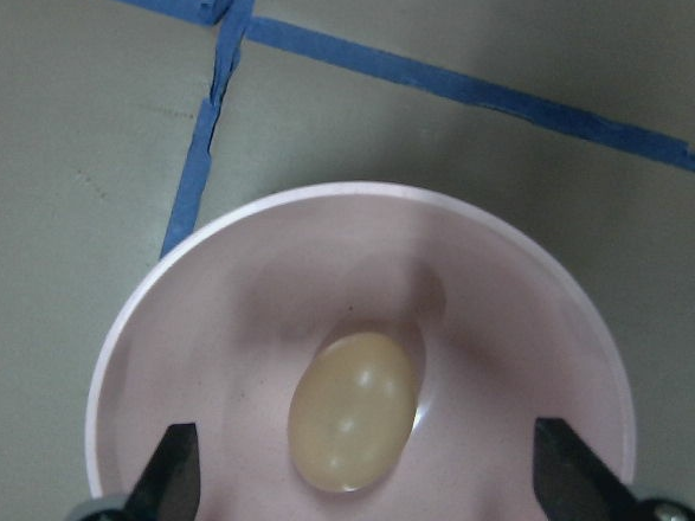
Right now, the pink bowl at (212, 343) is 6.6 centimeters from the gripper tips.
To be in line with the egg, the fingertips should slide 0.1 centimeters to the left.
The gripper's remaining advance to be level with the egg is 2.2 centimeters.
